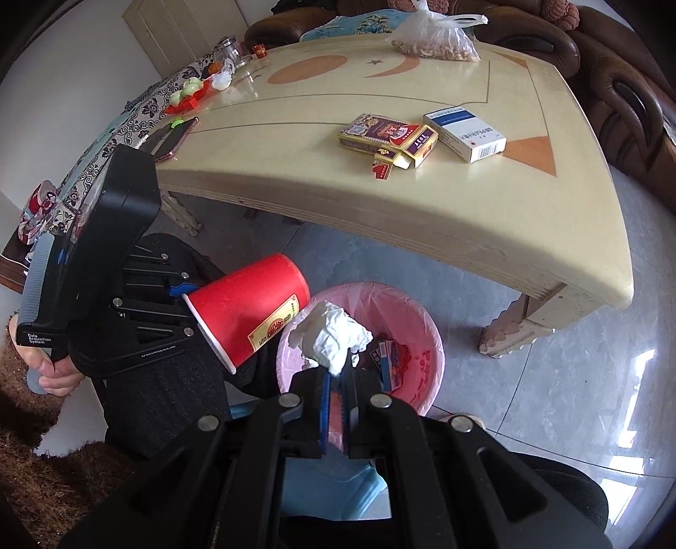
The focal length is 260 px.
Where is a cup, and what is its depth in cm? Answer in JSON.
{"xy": [249, 313], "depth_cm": 16.7}
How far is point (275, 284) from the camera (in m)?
0.18
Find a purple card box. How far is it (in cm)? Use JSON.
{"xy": [389, 137], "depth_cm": 24.1}
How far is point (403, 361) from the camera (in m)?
0.53
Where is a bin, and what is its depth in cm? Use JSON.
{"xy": [423, 338], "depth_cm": 38.5}
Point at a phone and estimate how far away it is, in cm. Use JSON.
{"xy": [173, 139], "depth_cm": 44.9}
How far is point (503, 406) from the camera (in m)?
0.49
